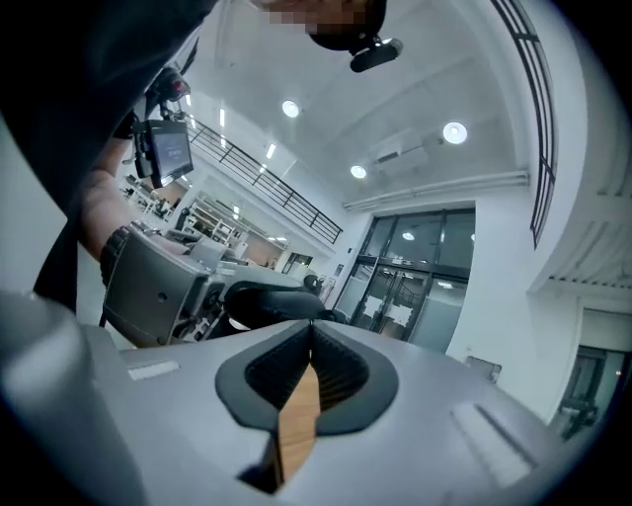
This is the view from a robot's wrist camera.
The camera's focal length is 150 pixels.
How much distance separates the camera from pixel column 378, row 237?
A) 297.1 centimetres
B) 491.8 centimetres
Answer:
B
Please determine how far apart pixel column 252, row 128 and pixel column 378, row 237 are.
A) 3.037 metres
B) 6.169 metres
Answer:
B
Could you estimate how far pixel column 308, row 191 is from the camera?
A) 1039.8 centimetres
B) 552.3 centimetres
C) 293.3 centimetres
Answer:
B
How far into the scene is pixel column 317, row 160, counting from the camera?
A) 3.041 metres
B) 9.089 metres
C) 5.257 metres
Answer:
C
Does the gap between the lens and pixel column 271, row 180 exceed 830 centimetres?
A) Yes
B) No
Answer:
B
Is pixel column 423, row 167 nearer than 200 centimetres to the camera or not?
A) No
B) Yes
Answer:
A
